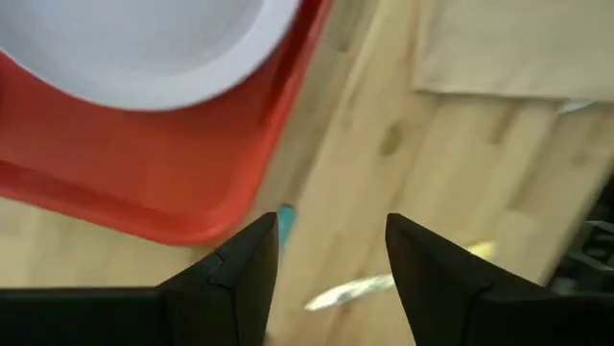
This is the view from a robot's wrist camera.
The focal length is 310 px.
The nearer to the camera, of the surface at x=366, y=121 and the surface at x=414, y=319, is the surface at x=414, y=319.
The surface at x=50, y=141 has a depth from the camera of 0.263 m.
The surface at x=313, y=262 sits 0.327 m from the camera.
